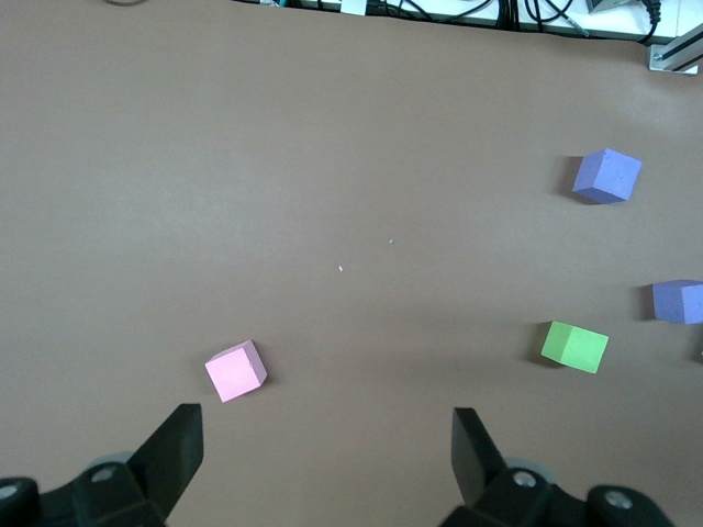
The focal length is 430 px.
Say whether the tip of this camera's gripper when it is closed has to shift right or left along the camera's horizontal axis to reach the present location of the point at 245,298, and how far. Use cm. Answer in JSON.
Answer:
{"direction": "left", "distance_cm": 16.1}

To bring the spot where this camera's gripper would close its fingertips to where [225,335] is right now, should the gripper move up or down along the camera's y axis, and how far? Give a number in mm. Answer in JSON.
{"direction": "down", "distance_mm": 43}

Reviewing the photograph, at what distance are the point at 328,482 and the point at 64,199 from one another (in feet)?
1.987

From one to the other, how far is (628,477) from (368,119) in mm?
732

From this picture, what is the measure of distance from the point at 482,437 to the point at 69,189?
0.724 m

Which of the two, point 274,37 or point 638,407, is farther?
point 638,407

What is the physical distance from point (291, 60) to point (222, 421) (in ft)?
1.887

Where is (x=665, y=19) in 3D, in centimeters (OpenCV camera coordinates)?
(50.1, -40.2, 68.4)

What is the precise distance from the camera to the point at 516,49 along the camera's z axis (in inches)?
26.69

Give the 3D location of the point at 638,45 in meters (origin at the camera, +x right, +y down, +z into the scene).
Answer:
(0.463, -0.363, 0.688)

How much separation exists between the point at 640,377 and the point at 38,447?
0.974 meters

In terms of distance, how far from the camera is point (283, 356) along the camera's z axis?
0.672 metres

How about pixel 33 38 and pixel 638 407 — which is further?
pixel 638 407

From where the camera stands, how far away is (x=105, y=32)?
25.29 inches

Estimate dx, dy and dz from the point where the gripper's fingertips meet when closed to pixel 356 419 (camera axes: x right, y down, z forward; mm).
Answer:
(13, 181, 517)

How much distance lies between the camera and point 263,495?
0.676 m

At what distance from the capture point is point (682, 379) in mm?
710

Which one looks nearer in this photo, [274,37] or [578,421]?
[274,37]

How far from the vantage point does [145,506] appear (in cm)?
8.6

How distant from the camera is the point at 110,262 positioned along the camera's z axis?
65.3 centimetres

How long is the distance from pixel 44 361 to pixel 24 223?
0.704 ft

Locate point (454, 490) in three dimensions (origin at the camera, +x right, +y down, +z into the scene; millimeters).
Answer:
(162, 364, 693)

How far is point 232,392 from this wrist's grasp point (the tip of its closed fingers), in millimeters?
492

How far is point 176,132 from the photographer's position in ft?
2.140

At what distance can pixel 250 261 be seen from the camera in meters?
0.665
